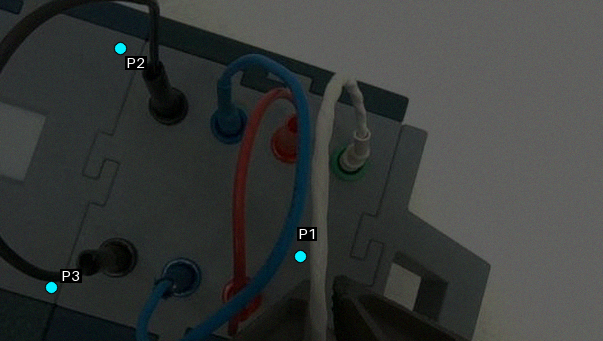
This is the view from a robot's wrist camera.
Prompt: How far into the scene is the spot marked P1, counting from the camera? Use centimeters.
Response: 17.5 cm

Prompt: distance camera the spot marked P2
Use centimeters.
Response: 18.0 cm

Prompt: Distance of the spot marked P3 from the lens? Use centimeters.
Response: 16.5 cm

